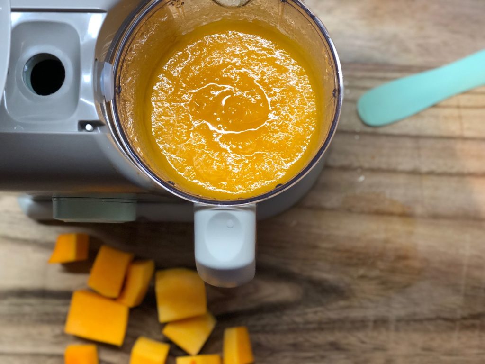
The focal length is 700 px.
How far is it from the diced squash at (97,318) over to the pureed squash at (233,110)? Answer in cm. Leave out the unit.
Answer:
18.3
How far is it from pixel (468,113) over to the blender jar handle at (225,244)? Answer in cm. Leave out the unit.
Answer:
22.1
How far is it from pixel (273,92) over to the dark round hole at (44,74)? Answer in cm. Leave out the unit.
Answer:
12.9
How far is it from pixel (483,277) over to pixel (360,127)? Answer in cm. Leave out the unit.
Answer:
13.6
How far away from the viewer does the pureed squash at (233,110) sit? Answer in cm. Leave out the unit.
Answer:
40.7
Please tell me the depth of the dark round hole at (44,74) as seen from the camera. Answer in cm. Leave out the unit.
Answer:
38.1
